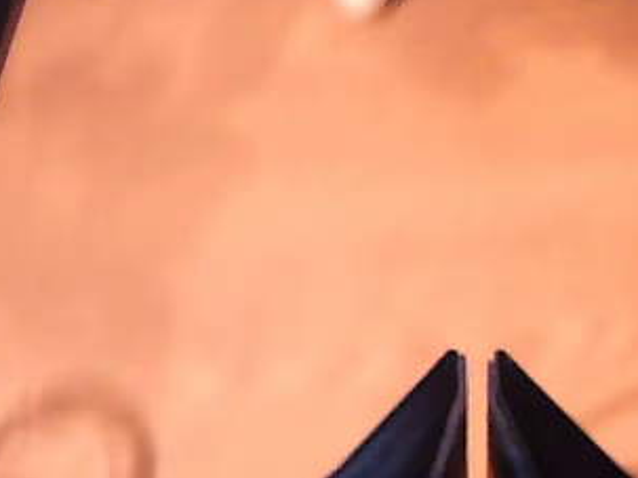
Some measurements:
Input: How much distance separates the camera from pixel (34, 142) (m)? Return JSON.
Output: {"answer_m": 0.426}
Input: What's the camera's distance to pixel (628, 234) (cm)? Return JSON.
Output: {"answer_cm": 35.7}
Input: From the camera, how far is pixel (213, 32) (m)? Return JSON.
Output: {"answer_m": 0.435}
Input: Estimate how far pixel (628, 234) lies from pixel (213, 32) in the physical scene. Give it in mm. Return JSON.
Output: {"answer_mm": 205}
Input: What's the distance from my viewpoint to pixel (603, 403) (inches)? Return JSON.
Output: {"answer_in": 13.1}
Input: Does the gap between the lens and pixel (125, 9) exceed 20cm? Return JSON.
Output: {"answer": true}
